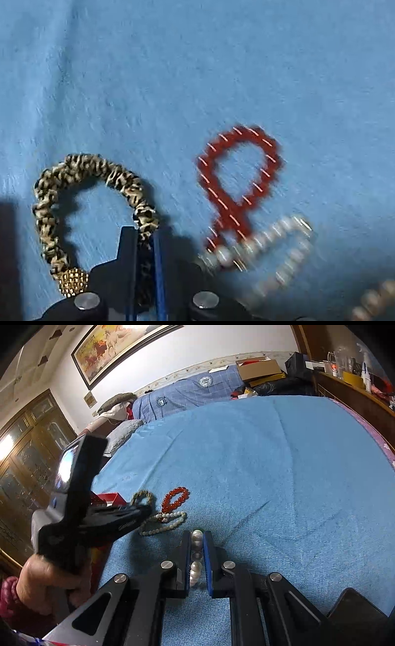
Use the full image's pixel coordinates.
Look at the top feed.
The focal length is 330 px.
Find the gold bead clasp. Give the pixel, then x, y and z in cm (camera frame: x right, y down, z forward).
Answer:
[75, 282], at (-4.2, 4.5, 10.5)

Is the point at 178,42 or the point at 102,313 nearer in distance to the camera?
the point at 102,313

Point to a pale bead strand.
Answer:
(271, 253)

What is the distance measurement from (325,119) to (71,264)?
13.8 cm

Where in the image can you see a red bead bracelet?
(239, 169)

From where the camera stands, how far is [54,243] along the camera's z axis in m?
0.11

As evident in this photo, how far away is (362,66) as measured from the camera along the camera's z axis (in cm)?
18.3

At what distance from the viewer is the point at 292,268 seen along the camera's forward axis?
0.12 meters

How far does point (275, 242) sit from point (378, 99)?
11.3 cm

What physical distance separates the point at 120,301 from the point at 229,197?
0.07 meters

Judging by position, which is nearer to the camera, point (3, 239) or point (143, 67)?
point (3, 239)

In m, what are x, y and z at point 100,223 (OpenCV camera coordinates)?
(-0.038, 0.025, 0.124)

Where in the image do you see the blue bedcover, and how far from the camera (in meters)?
(149, 37), 0.171 meters

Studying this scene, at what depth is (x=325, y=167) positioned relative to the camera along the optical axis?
14.7cm

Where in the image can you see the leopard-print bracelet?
(92, 212)

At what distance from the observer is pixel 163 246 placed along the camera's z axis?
0.10 m

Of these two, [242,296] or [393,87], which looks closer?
[242,296]

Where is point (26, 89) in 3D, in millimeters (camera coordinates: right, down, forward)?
(-86, -37, 147)

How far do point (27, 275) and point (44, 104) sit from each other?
8.1cm

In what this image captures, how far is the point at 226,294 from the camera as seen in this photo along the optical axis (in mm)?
116

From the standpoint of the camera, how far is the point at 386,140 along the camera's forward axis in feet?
0.52

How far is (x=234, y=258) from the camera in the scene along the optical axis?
12.3 centimetres
